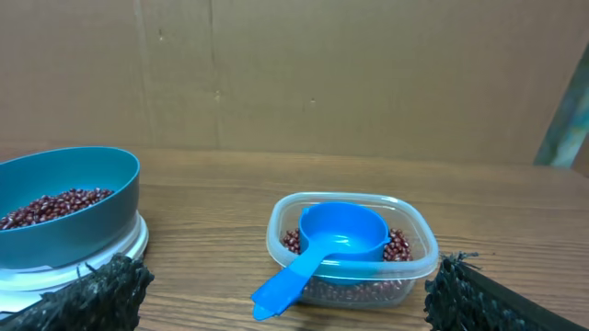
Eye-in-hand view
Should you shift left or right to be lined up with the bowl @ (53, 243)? left
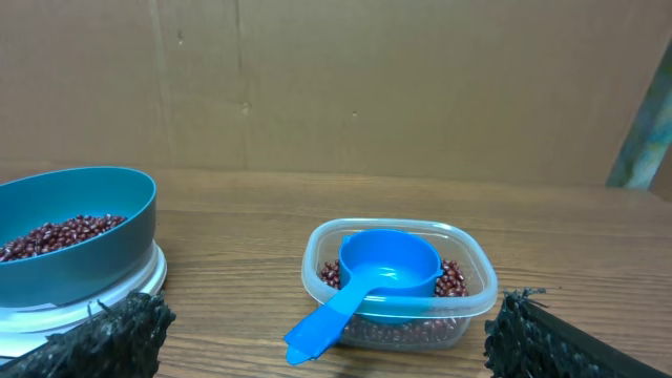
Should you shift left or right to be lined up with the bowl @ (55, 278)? left
